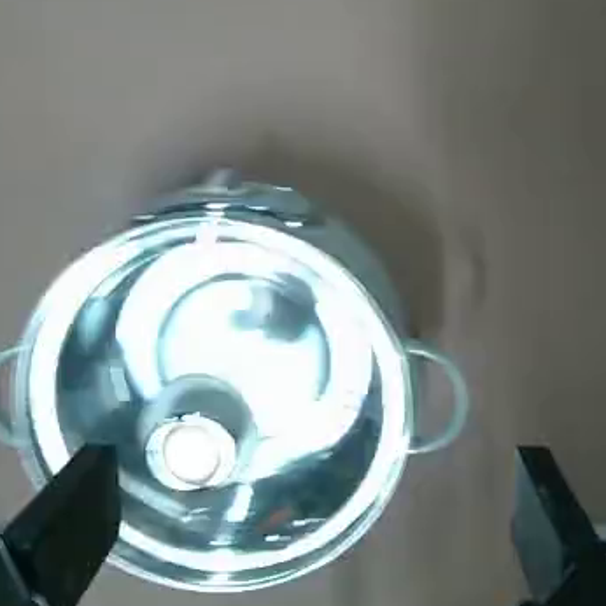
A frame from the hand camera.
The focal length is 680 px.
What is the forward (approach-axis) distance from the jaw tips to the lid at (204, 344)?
32.9 centimeters
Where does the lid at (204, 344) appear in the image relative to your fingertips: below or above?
above
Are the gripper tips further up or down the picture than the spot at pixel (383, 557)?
up
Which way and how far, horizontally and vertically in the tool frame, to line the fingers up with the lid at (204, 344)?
10.8 centimeters left / 7.0 centimeters down
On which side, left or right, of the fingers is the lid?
left
